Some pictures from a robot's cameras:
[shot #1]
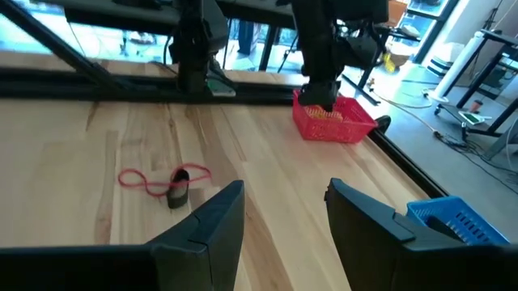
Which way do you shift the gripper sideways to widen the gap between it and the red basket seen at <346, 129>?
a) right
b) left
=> b)
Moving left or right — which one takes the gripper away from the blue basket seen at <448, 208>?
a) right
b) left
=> b)
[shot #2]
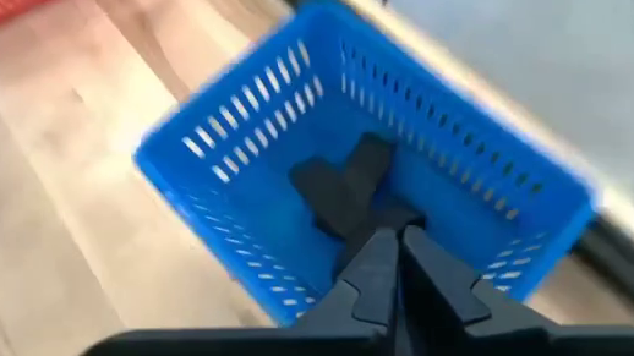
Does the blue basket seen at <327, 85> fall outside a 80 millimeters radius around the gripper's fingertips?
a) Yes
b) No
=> a)
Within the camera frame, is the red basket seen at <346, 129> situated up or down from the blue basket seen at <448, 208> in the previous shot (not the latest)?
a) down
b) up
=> b)
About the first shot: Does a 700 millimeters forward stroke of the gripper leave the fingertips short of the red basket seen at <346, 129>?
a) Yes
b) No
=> b)
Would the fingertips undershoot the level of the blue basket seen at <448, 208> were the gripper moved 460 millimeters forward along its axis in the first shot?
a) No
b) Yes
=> a)
